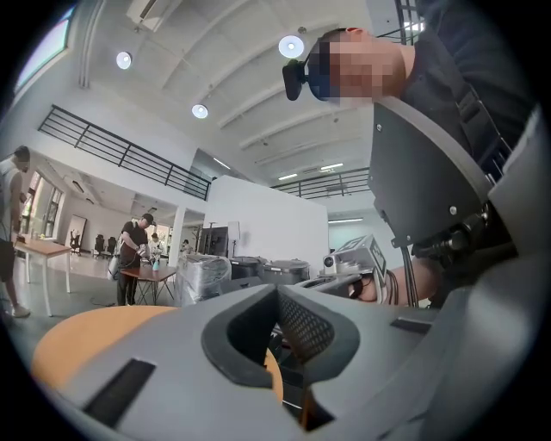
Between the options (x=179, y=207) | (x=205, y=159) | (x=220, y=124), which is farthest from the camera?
(x=205, y=159)

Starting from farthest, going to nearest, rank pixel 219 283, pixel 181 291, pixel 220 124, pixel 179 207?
pixel 220 124 → pixel 179 207 → pixel 181 291 → pixel 219 283

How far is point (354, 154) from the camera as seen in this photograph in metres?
6.52

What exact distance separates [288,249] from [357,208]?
275.2 centimetres

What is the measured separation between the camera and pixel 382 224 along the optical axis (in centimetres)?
445.5

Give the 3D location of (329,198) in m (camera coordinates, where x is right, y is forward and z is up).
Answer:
(1.919, 4.374, 0.666)

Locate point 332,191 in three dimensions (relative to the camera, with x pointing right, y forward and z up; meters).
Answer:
(2.281, 4.839, 1.017)

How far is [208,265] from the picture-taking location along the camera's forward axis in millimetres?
1497

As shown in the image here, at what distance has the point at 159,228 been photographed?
24.843ft

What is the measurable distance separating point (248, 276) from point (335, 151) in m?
7.62

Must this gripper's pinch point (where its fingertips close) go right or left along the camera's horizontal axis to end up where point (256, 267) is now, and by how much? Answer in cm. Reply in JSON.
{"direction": "left", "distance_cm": 33.9}

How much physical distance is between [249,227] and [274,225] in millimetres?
817

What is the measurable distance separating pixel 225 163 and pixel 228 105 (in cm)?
280.5

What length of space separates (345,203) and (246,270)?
146.70 inches

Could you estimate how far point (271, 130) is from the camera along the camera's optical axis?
5673 millimetres

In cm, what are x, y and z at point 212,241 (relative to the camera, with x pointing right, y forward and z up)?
(-185.0, 356.4, -71.8)

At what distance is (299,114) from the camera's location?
4.95 metres

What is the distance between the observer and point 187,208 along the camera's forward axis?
14.559ft

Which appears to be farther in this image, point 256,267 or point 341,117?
point 341,117

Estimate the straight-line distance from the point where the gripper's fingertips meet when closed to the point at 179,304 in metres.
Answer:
2.20

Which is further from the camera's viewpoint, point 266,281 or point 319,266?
point 319,266

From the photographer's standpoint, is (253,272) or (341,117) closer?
(253,272)

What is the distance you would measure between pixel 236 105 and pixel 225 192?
404.8 cm

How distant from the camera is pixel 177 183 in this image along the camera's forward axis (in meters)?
4.28

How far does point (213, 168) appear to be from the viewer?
7.70 meters

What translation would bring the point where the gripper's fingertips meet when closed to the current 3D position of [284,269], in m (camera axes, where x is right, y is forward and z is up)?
(0.125, 1.655, -0.686)

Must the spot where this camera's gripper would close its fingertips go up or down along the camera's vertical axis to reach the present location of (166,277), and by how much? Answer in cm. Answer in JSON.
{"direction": "down", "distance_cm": 88.9}
